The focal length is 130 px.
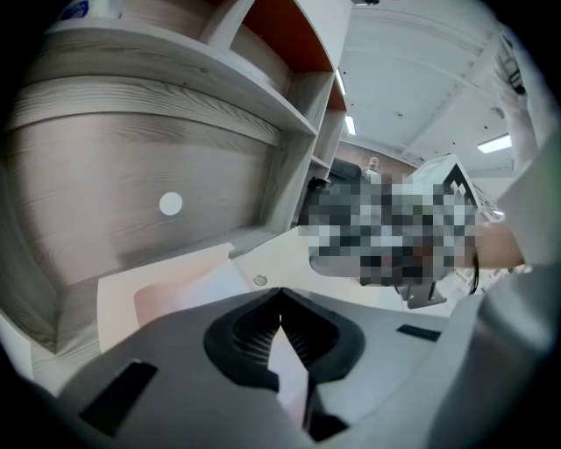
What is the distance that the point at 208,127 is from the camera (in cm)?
21.3

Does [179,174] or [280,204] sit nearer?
[179,174]

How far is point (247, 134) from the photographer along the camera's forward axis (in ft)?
0.945

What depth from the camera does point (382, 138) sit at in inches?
124.49

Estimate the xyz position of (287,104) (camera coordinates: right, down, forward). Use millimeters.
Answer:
(13, -209, 187)

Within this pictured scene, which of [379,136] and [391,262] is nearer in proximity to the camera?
[391,262]

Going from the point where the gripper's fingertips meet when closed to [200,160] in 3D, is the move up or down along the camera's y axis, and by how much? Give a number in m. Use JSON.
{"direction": "up", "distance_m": 0.185}

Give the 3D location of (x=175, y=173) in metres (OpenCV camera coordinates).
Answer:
(-0.202, -0.098, 0.208)

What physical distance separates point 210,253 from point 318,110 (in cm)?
44.4

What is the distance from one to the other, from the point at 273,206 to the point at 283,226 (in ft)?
0.254

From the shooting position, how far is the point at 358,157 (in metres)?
4.056

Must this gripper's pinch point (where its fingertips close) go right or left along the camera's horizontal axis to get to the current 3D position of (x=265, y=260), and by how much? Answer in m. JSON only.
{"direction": "left", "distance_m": 0.045}

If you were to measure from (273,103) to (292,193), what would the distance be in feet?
0.841

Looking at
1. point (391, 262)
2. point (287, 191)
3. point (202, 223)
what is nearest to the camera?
point (391, 262)

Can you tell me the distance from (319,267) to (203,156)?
298 mm

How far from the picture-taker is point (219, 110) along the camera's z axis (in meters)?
0.200

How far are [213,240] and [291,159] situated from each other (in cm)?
33.1

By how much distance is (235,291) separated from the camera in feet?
0.712

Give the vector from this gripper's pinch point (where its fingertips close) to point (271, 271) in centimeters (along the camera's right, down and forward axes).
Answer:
(-2.8, 5.6, 18.0)

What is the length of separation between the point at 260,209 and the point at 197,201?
9.66 inches

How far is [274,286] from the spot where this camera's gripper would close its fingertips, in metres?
0.168

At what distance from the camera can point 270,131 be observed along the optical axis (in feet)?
1.092

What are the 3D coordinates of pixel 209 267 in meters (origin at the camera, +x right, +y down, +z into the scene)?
(-0.134, 0.083, 0.228)

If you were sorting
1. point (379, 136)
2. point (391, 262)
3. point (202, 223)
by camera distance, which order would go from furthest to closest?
point (379, 136) → point (202, 223) → point (391, 262)

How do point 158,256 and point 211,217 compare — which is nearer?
point 158,256

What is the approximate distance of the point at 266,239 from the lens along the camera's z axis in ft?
1.347

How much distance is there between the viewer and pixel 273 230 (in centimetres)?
47.7
